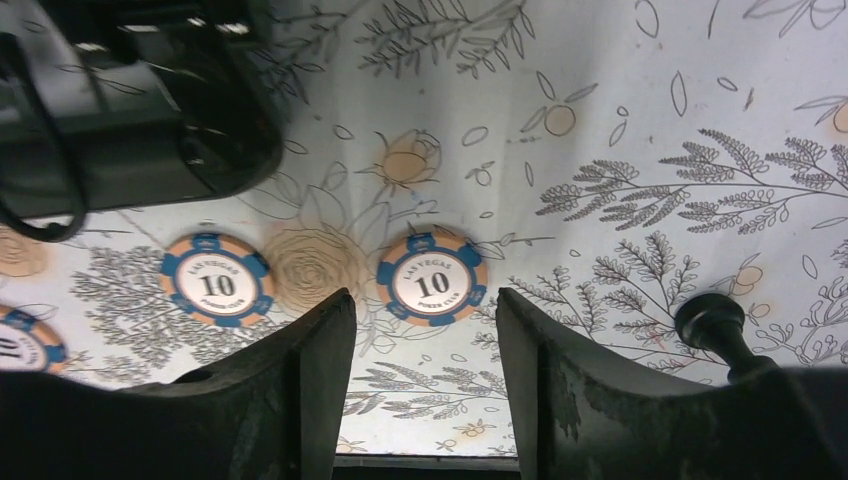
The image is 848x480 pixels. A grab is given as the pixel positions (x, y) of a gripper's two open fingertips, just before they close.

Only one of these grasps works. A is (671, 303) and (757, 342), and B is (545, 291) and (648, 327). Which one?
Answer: A

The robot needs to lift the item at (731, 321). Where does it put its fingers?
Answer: [[649, 350], [781, 294]]

